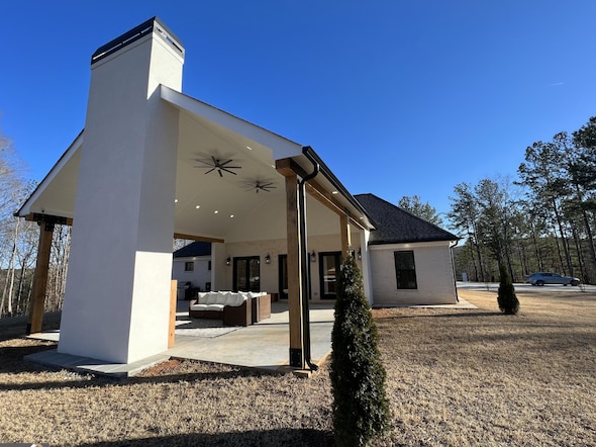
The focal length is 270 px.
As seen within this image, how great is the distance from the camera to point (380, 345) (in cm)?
539

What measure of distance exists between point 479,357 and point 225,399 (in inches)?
162

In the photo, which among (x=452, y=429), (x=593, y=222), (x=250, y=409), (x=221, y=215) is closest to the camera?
(x=452, y=429)

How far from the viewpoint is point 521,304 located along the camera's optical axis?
1090 cm

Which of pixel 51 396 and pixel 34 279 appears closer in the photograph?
pixel 51 396

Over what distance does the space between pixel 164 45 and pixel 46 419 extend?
19.7ft

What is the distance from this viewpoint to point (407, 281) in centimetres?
1134

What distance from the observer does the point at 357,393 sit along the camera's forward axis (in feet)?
6.90

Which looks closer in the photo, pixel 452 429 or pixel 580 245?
pixel 452 429

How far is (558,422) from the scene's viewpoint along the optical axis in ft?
8.25

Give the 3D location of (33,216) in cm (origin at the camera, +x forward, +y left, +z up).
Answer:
(666, 642, 16)

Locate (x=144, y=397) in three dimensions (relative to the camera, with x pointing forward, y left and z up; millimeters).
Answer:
(3186, 1790, -2043)

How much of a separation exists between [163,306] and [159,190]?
2026mm

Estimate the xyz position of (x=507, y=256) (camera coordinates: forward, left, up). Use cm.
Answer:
(2632, -2048, -322)

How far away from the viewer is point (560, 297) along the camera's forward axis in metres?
13.7

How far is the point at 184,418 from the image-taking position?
270 cm

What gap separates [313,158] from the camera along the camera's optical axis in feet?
13.8

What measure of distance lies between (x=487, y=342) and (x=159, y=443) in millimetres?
5872

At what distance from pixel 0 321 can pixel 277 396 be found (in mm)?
11535

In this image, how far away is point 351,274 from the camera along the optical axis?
8.82 ft

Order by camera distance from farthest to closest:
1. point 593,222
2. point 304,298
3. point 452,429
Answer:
point 593,222 > point 304,298 > point 452,429

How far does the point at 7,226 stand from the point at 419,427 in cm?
2165

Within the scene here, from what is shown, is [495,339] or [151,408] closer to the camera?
[151,408]
